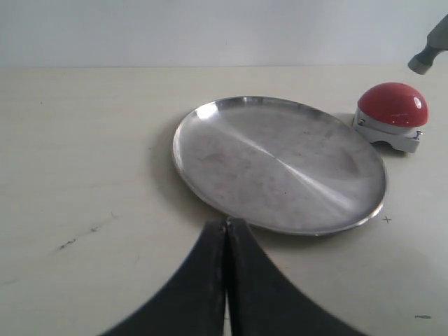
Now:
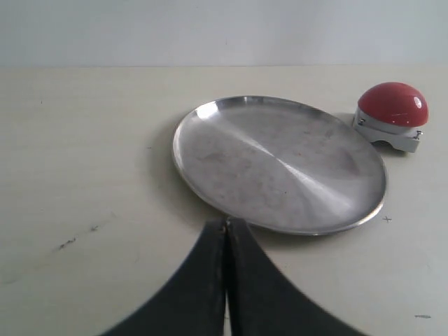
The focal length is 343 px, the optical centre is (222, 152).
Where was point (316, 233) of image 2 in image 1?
[316, 233]
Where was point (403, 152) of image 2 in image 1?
[403, 153]
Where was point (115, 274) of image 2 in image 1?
[115, 275]
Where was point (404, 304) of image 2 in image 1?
[404, 304]
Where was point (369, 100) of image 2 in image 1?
[369, 100]
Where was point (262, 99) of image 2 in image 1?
[262, 99]
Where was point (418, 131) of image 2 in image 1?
[418, 132]
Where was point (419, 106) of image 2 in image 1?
[419, 107]
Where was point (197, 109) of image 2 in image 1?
[196, 109]
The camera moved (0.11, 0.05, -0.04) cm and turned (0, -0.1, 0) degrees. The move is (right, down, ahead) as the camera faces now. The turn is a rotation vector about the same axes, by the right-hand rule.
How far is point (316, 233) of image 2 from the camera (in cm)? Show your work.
Same point in image 1: (316, 233)
Lens distortion: small
Without the rotation = (316, 233) rotated by (0, 0.1, 0) degrees = (317, 233)
Shift in x = 317 - 316 = 1 px, too small to triangulate
Estimated depth: about 32.4 cm
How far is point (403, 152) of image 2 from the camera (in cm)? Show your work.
Same point in image 1: (403, 153)
Lens distortion: small
Without the rotation = (403, 153) rotated by (0, 0.1, 0) degrees = (404, 153)
Shift in x = 404 - 403 = 1 px, too small to triangulate
Estimated depth: about 47.3 cm
